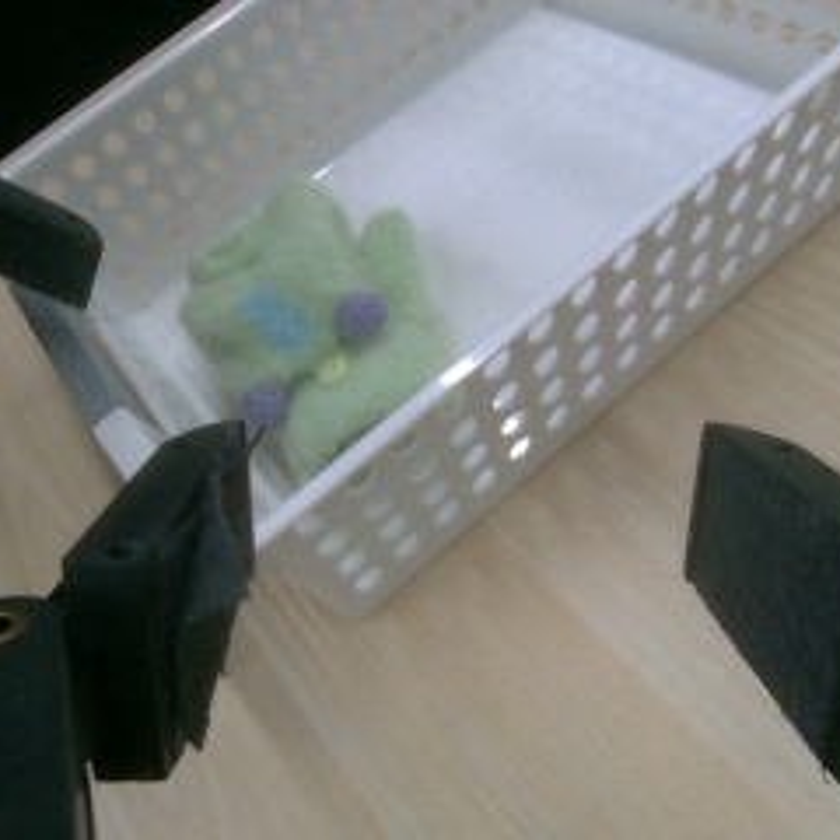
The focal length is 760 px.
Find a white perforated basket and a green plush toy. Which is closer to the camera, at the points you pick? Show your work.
White perforated basket: at (610, 145), depth: about 30.8 cm
Green plush toy: at (306, 309), depth: about 24.2 cm
Comparison: 24.2 < 30.8
Answer: green plush toy
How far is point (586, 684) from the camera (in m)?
0.21
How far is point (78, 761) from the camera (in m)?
0.06
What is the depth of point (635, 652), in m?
0.21
